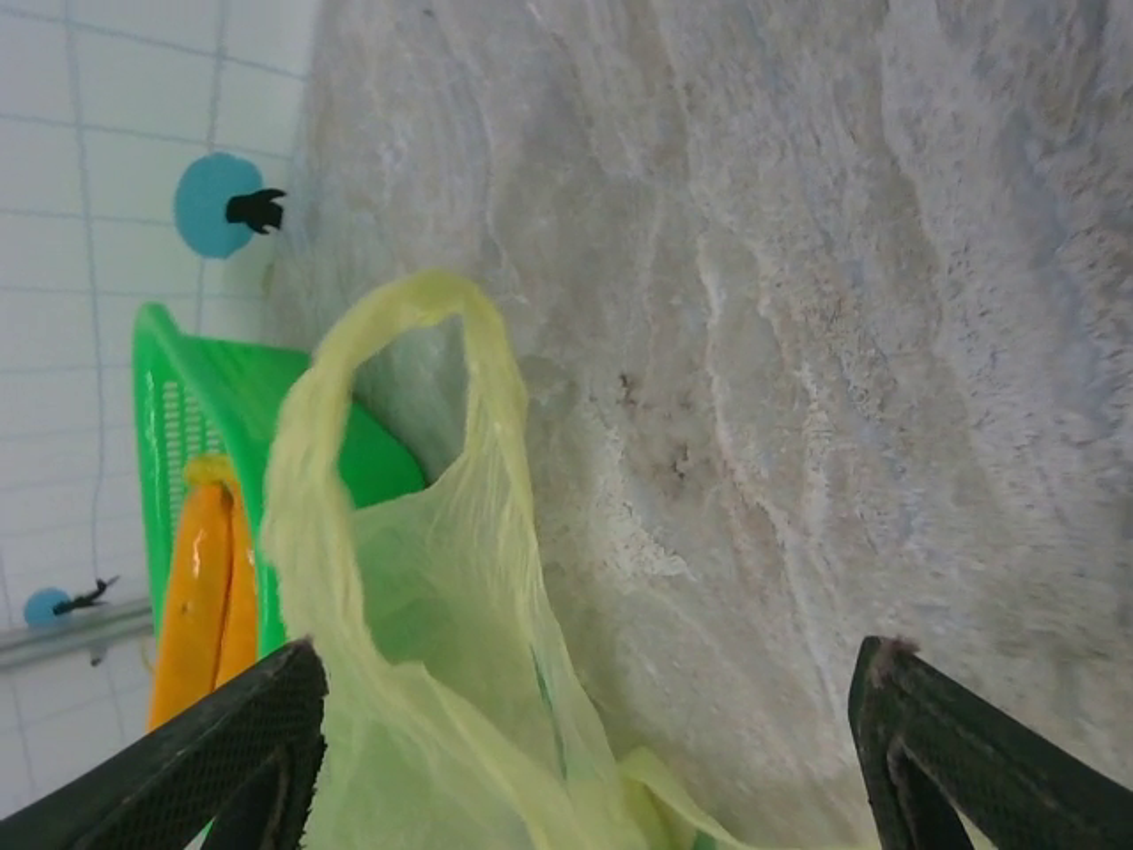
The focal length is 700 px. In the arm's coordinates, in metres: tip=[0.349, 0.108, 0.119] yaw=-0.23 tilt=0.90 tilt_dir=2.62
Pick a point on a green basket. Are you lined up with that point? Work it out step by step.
Green basket: pixel (206, 394)
Where the gripper would land if lowered straight down: (947, 504)
Offset right in the picture ≈ -0.274 m
Offset up in the picture ≈ 0.002 m
Picture right, in the arm's axes = (cos(yaw), sin(yaw)) = (cos(-0.23), sin(-0.23)) = (0.974, -0.228)
Picture up, in the arm's axes = (-sin(yaw), cos(yaw)) = (0.228, 0.974)
Move = offset right × picture right + offset up × picture up = -0.274 × (0.974, -0.228) + 0.002 × (0.228, 0.974) = (-0.266, 0.064) m
New position = tip + move = (0.349, 0.108) + (-0.266, 0.064) = (0.083, 0.172) m
Length of the move = √((-0.266)² + 0.064²) = 0.274 m
Lined up (within 0.02 m)? 0.274 ≥ 0.02, so no
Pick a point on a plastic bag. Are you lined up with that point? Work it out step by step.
Plastic bag: pixel (466, 739)
Where the gripper would land if lowered straight down: (947, 504)
Offset right in the picture ≈ -0.117 m
Offset up in the picture ≈ -0.100 m
Picture right, in the arm's axes = (cos(yaw), sin(yaw)) = (cos(-0.23), sin(-0.23)) = (0.974, -0.228)
Picture up, in the arm's axes = (-sin(yaw), cos(yaw)) = (0.228, 0.974)
Move = offset right × picture right + offset up × picture up = -0.117 × (0.974, -0.228) + (-0.100) × (0.228, 0.974) = (-0.137, -0.071) m
New position = tip + move = (0.349, 0.108) + (-0.137, -0.071) = (0.212, 0.037) m
Length of the move = √((-0.137)² + (-0.071)²) = 0.154 m
Lined up (within 0.02 m)? 0.154 ≥ 0.02, so no
